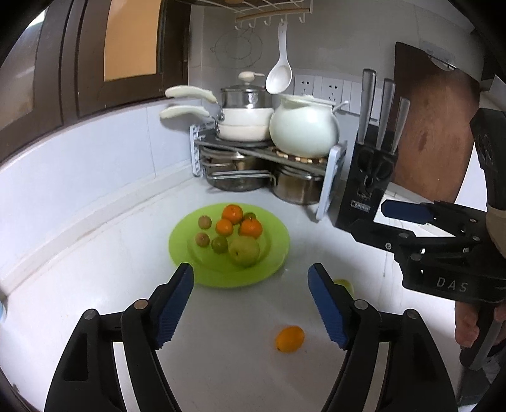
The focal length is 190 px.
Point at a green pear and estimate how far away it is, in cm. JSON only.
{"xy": [244, 250], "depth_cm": 28.9}
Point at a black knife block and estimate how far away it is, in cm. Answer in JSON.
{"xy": [363, 177], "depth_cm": 32.1}
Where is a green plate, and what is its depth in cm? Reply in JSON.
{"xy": [180, 244], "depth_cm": 33.0}
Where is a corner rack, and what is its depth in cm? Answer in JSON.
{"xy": [262, 152], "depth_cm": 42.0}
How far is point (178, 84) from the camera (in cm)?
47.9
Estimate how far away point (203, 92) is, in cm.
39.8
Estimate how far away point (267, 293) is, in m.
0.273
